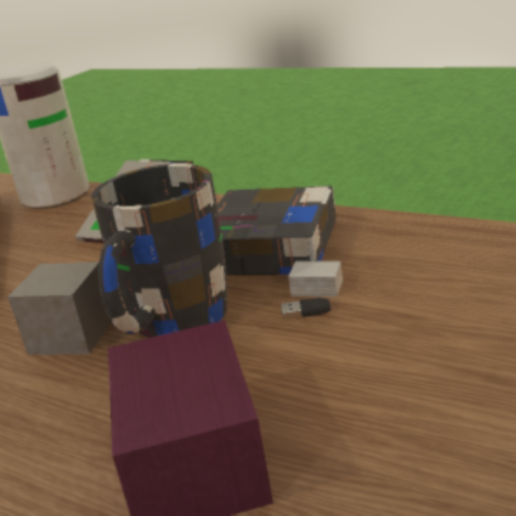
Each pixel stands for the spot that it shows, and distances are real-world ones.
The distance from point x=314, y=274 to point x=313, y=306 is 1.1 in.
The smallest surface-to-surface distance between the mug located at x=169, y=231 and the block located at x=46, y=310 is 0.4 in.
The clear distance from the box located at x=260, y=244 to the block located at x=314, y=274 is 0.3 in.
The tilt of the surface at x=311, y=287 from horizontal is 90 degrees.
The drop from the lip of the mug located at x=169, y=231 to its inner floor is 3.2 in.
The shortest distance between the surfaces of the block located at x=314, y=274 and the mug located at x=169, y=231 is 1.6 in.
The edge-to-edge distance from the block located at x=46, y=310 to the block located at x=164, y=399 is 3.1 in.
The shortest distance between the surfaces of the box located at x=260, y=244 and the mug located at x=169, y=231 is 0.6 in.
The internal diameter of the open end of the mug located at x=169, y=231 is 2.5 in.
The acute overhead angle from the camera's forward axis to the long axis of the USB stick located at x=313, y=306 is 87 degrees.
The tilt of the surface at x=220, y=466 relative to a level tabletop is 90 degrees.
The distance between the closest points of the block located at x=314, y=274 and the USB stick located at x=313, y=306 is 0.4 in.
